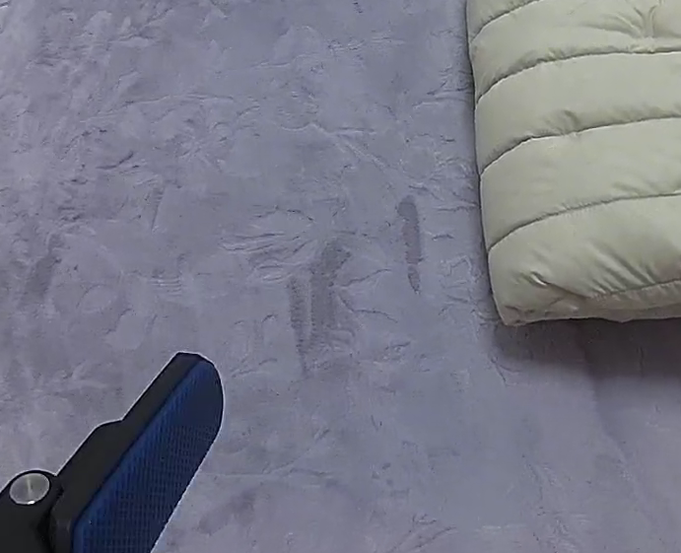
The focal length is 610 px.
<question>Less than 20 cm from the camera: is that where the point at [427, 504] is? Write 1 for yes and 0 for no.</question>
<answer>0</answer>
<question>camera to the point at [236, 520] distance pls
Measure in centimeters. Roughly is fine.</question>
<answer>About 35 cm.</answer>
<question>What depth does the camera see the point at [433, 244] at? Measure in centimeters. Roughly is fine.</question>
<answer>38 cm from the camera.</answer>
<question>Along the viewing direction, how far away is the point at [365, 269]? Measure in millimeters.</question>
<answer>Close to 386 mm.</answer>
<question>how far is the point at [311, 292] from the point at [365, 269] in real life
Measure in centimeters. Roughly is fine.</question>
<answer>Close to 4 cm.</answer>
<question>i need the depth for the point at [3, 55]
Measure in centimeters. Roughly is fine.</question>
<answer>It's roughly 48 cm from the lens.</answer>
